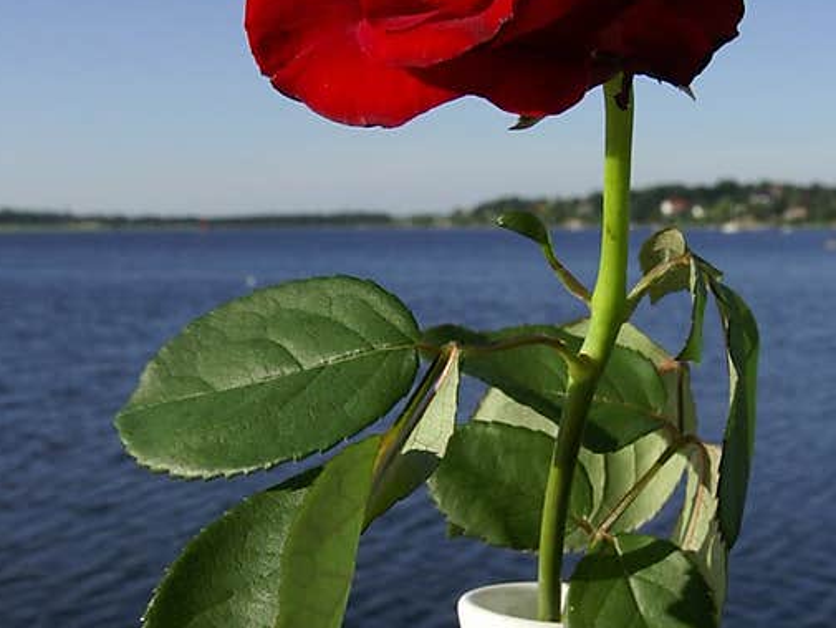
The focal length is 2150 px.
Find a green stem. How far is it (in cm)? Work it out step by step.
Pixel: (591, 350)
Edges: (542, 617), (629, 77)
Size in the image = √((629 − 542)² + (617 − 77)²) = 547 px
Real size ≈ 11.3 cm
Depth = focal length × real size ÷ size in the image = 2150 × 11.3 ÷ 547 = 44.4 cm
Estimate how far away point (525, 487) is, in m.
0.475
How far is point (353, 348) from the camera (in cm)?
43.5
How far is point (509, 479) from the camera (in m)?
0.474
